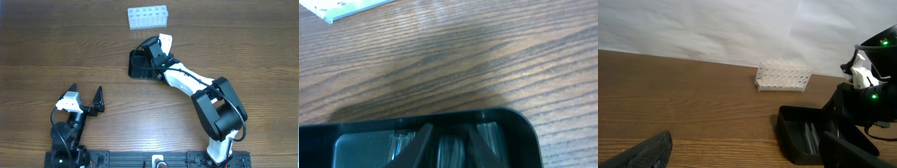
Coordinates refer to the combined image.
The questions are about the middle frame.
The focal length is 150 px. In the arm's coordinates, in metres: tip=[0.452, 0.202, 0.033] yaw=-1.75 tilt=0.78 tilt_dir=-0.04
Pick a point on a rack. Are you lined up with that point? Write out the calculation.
Rack: pixel (341, 9)
Where the gripper would land if lowered straight down: (453, 131)
Error right in the picture ≈ -0.138 m
Error up in the picture ≈ 0.137 m
Picture right, in the arm's axes = (cos(yaw), sin(yaw)) = (cos(-1.75), sin(-1.75)) = (-0.178, -0.984)
Picture up, in the arm's axes = (-sin(yaw), cos(yaw)) = (0.984, -0.178)
Move = error right * picture right + error up * picture up = -0.138 * (-0.178, -0.984) + 0.137 * (0.984, -0.178) = (0.159, 0.111) m
Target = tip + move = (0.452, 0.202) + (0.159, 0.111) = (0.611, 0.313) m
Length of the move = sqrt(0.159^2 + 0.111^2) = 0.194 m
Lined up (within 0.02 m)? 0.194 >= 0.02, so no
